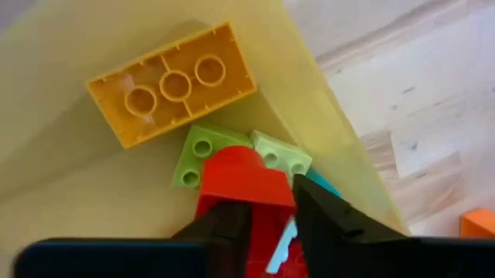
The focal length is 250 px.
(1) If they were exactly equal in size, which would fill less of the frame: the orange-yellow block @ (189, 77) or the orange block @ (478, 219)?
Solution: the orange block
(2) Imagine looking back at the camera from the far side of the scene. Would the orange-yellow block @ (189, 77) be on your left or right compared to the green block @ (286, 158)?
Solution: right
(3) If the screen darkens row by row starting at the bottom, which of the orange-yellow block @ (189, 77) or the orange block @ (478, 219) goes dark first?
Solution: the orange block
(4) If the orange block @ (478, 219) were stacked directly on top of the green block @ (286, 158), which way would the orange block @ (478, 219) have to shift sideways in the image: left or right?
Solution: left
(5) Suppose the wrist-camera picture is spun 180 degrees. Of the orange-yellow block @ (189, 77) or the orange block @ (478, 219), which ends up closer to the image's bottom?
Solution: the orange-yellow block
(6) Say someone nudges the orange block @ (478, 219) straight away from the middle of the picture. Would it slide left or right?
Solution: right
